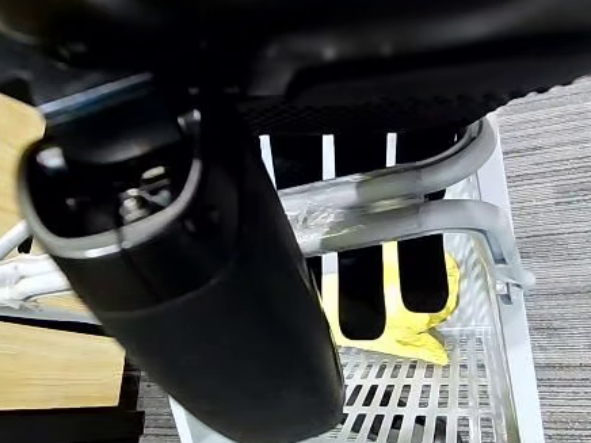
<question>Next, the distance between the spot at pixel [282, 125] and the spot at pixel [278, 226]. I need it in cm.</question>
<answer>2.0 cm</answer>
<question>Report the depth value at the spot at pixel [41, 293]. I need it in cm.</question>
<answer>17.5 cm</answer>
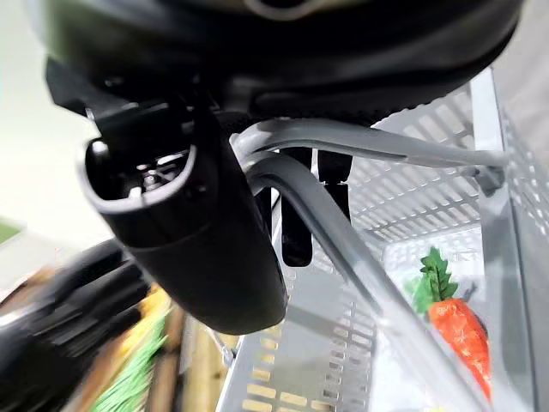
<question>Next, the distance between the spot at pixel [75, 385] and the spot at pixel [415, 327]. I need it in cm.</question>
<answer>27.9 cm</answer>
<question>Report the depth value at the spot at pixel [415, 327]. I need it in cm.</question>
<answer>8.3 cm</answer>
